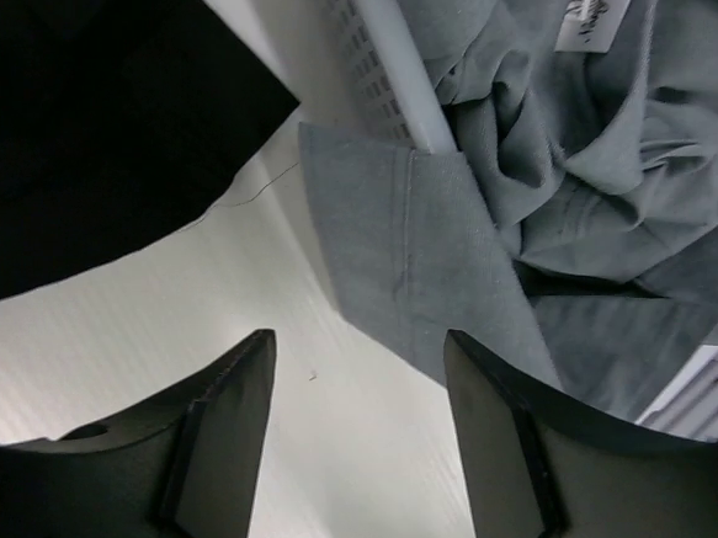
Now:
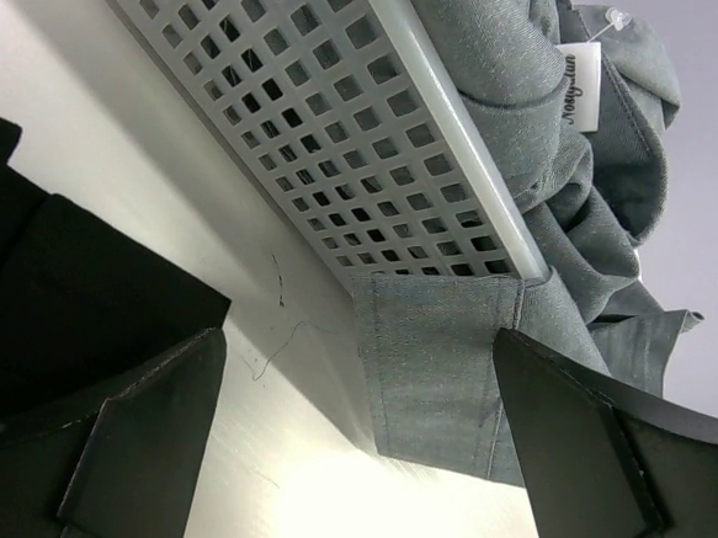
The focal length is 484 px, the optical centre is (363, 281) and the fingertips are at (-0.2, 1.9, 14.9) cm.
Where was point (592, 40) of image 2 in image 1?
out of view
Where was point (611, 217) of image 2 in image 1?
[536, 124]
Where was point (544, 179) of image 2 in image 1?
[464, 68]
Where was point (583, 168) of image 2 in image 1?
[515, 70]
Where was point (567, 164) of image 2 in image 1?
[489, 59]
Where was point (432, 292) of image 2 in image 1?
[347, 147]
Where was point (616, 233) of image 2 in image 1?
[535, 140]
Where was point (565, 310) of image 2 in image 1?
[451, 191]
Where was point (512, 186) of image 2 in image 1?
[433, 71]
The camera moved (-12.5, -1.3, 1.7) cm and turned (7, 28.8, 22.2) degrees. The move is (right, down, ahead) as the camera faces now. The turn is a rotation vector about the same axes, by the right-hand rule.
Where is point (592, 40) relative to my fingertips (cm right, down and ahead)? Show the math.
In image 1: out of view, so can't triangulate
Estimated depth ≈ 21.2 cm
Right of the camera ≈ 10.2 cm
Down from the camera ≈ -10.7 cm
Offset = (right, down, depth) − fingertips = (10.2, -10.7, 21.2) − (-0.2, 1.9, 14.9) = (10.4, -12.6, 6.3) cm
Would the fingertips close on that exact spot? no
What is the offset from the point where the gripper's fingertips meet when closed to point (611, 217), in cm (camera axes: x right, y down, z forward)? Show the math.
In image 1: (536, 124)
Lens distortion: small
Corrected for the turn = (536, 124) rotated by (-7, -28.8, -22.2) degrees = (232, 185)
Shift in x = 232 − 611 = -379 px
Pixels from centre = 232 − 363 = -131 px
Depth = (focal length × move right − pixels from centre × move ahead) ÷ shift = (484 × (-12.5) − (-131) × 1.7) ÷ (-379) = (-6050 − (-222.7)) ÷ (-379) = -5827.3 ÷ (-379) = 15.4 cm
Right of the camera = (x − centre x) × depth ÷ focal length = (611 − 363) × 15.4 ÷ 484 = 7.9 cm
Down from the camera = (y − centre y) × depth ÷ focal length = (217 − 281) × 15.4 ÷ 484 = -2.0 cm
Offset = (right, down, depth) − fingertips = (7.9, -2.0, 15.4) − (-0.2, 1.9, 14.9) = (8.1, -3.9, 0.5) cm
Would the fingertips close on that exact spot? no
